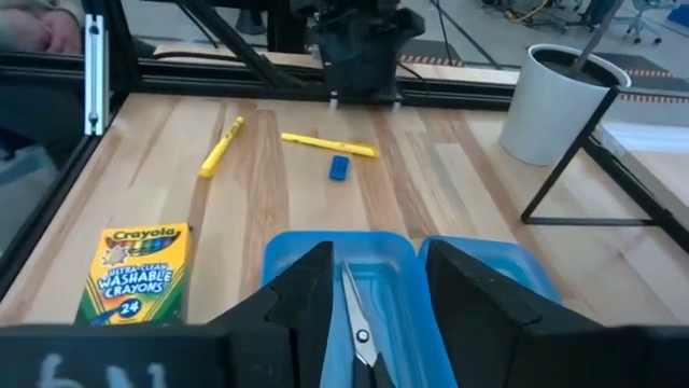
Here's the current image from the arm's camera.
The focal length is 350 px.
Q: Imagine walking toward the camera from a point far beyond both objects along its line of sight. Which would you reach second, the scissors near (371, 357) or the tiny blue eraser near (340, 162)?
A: The scissors
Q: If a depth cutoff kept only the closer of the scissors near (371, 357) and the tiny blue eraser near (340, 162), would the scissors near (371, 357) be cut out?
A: No
